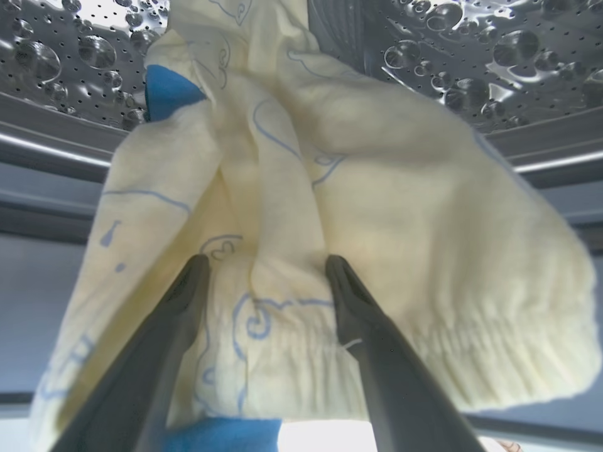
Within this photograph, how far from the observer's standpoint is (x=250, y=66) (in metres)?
0.156

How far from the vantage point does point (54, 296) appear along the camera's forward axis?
0.096 metres

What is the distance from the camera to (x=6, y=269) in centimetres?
8.7

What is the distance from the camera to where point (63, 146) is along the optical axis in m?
0.109

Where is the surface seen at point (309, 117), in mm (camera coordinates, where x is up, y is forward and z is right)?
(50, 143, 4)

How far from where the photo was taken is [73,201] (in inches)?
4.30

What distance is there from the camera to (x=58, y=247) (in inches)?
3.98

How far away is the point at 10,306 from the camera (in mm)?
86

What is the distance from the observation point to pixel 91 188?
11.5 centimetres

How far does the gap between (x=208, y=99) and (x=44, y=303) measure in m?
0.098

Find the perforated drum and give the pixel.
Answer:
(495, 57)

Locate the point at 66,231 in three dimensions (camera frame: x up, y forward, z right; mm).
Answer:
(-2, 104, -86)

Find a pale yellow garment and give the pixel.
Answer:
(401, 252)

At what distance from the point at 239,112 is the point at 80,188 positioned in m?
0.071
